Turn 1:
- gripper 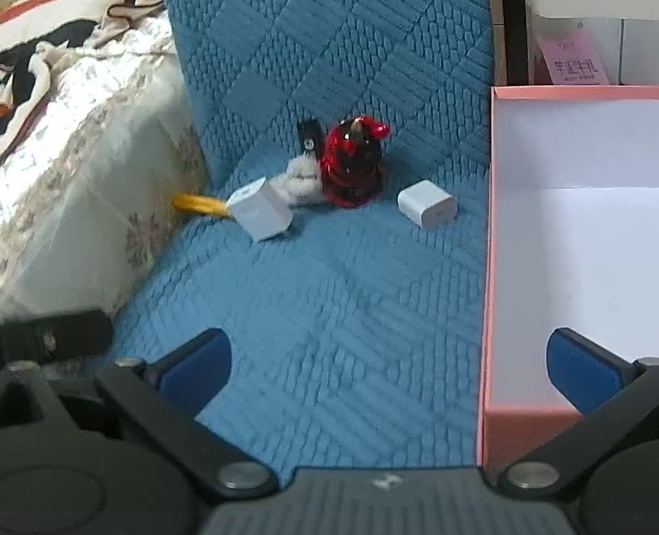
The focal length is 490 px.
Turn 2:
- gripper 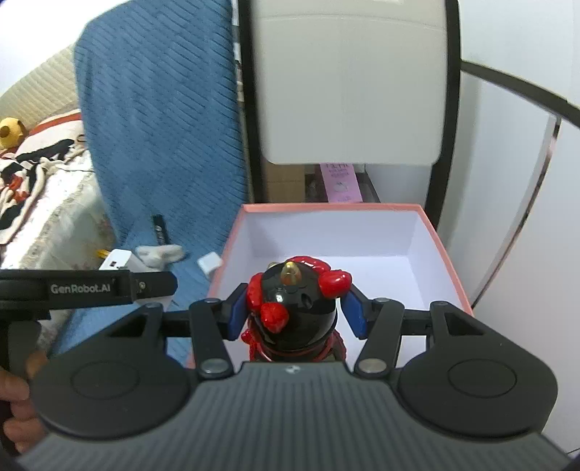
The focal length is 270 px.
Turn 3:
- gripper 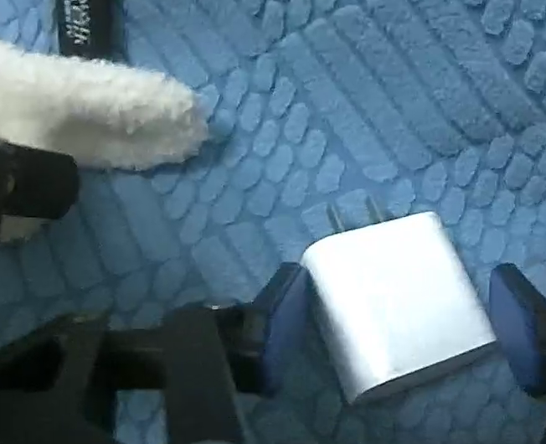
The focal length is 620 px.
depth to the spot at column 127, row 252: 19 centimetres
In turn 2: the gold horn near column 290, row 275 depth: 12 centimetres
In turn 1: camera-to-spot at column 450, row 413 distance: 32 centimetres
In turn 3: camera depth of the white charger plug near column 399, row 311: 16 centimetres
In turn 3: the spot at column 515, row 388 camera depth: 17 centimetres
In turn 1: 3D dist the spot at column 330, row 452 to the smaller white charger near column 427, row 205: 25 centimetres
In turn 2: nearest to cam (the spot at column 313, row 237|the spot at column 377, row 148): The spot at column 377, row 148
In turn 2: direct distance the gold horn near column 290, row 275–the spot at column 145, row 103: 43 centimetres
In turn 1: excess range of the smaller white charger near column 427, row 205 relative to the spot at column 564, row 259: 7 centimetres
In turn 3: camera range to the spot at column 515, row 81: 17 centimetres
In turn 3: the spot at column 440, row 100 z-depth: 18 centimetres
